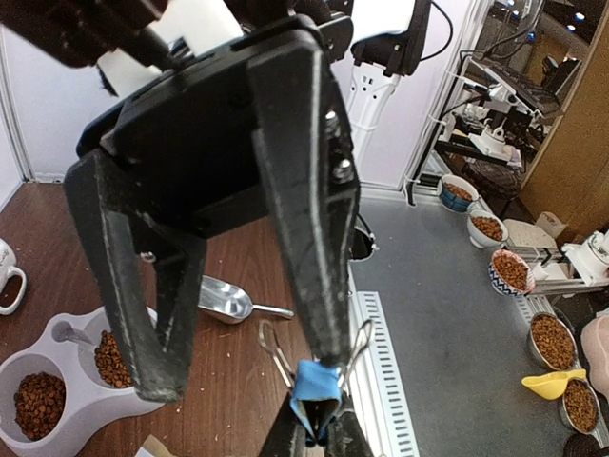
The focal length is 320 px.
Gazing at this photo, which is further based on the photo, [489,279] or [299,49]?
[489,279]

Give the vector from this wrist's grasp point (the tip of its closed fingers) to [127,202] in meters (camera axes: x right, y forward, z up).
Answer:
(-0.063, 0.001, 0.065)

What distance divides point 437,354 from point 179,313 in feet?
1.570

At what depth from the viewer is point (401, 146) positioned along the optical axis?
2.367ft

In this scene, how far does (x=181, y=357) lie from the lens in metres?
0.093

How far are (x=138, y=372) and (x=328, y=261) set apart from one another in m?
0.058

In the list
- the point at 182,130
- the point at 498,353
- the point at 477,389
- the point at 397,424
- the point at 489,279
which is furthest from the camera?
the point at 489,279

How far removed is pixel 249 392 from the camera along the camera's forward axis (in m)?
0.387

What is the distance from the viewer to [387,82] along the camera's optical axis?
39.3 cm

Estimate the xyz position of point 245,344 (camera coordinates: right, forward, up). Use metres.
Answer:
(-0.098, 0.438, -0.152)

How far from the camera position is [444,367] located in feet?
1.513

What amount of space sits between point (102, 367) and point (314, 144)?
0.434 metres

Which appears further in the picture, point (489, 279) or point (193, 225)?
point (489, 279)

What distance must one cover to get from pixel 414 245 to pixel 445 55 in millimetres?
415

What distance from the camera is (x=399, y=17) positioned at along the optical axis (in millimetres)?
297

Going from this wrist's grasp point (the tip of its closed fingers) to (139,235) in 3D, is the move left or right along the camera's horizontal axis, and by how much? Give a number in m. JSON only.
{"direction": "left", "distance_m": 0.064}

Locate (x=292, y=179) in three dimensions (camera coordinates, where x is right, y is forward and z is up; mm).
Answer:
(-5, 71, 13)

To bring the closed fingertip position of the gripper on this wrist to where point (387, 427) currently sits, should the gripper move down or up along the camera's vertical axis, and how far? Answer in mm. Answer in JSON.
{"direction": "down", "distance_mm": 206}

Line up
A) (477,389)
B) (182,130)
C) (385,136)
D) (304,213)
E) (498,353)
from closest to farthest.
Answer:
(304,213), (182,130), (477,389), (498,353), (385,136)

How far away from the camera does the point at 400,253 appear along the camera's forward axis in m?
0.634

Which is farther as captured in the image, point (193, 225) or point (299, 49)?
point (193, 225)

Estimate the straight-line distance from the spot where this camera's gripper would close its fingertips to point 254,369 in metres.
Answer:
0.353

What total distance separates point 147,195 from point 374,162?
692 millimetres

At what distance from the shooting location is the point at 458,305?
0.560 metres

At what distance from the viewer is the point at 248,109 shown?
93 mm

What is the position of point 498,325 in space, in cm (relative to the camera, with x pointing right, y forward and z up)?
(36.1, 53.9, -16.9)

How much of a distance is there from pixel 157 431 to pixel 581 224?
8.816 feet
